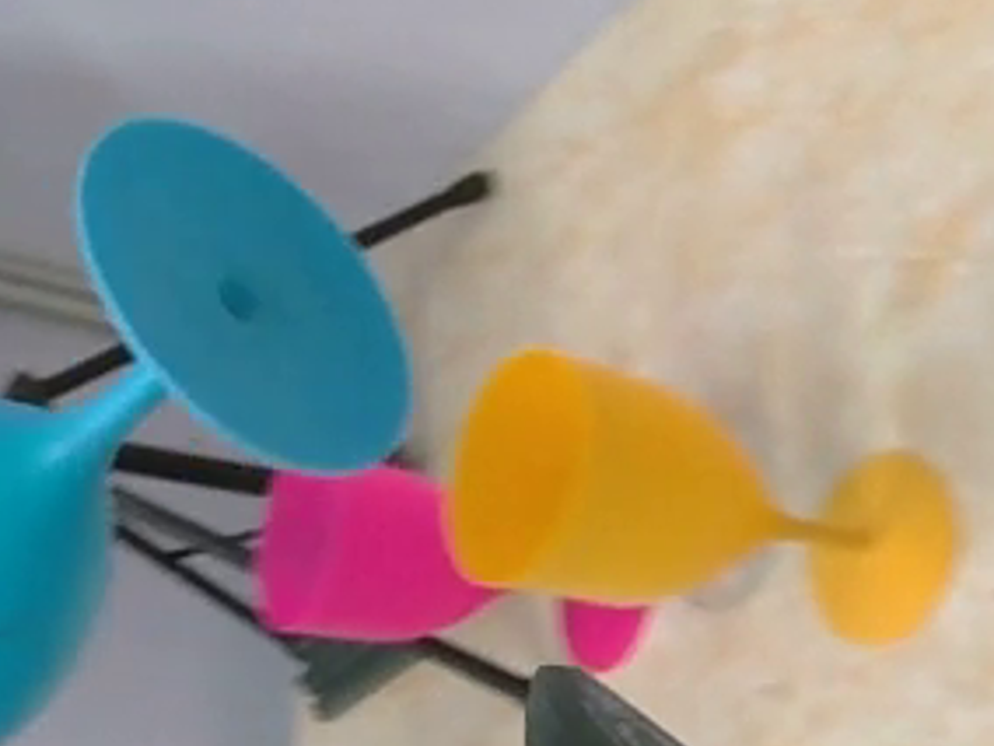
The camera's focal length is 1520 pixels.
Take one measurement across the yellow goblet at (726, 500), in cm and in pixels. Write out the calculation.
Real span: about 18.4 cm
Endpoints: (455, 458), (956, 536)
Span in the image = sqrt((956 - 455)^2 + (536 - 458)^2) = 507 px
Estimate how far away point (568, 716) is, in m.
0.130
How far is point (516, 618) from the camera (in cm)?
79.9
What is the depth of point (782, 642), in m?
0.615
